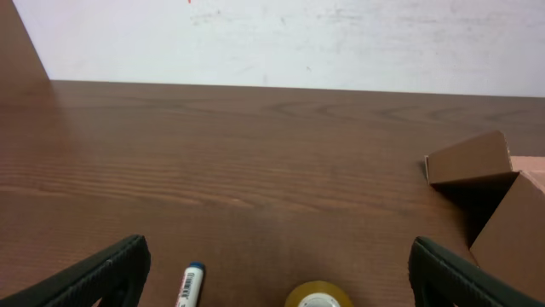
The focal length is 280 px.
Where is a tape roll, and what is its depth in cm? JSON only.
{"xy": [318, 293], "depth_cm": 21.4}
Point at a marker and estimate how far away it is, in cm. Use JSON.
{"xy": [193, 274], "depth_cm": 23.0}
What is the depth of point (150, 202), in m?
0.319
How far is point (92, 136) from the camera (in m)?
0.433
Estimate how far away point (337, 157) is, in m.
0.391
